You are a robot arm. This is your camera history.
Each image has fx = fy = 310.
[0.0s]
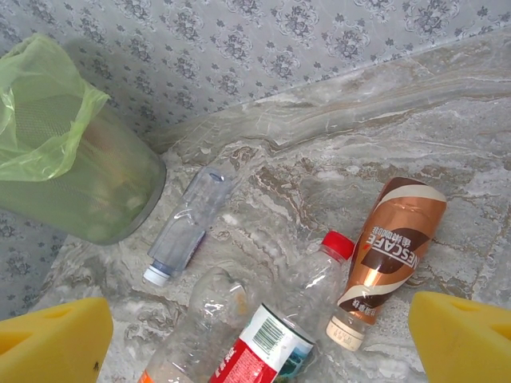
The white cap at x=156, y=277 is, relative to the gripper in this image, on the left.
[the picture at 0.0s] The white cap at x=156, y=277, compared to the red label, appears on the left side in the image.
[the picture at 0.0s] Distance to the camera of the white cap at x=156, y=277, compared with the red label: farther.
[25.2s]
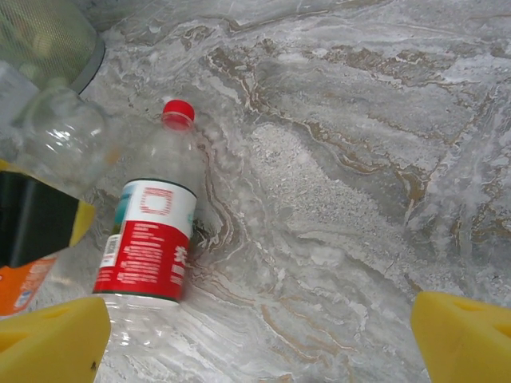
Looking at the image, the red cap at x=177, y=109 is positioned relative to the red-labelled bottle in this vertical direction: up.
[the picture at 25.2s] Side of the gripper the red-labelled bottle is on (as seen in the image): left
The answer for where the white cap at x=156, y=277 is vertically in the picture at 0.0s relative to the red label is up.
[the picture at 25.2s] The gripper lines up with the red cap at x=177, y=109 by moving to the left.
